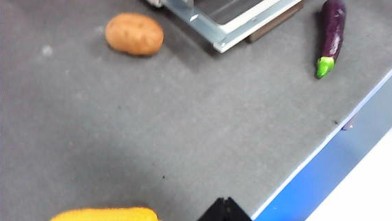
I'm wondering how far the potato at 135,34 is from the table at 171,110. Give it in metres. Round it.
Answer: The table at 171,110 and the potato at 135,34 are 0.13 m apart.
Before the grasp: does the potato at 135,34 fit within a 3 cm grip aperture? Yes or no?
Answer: No
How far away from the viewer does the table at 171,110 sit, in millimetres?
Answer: The table at 171,110 sits 476 mm from the camera.
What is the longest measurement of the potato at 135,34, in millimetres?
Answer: The estimated length of the potato at 135,34 is 90 mm.
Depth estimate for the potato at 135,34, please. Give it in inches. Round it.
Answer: Along the camera's viewing axis, the potato at 135,34 is 19 in out.
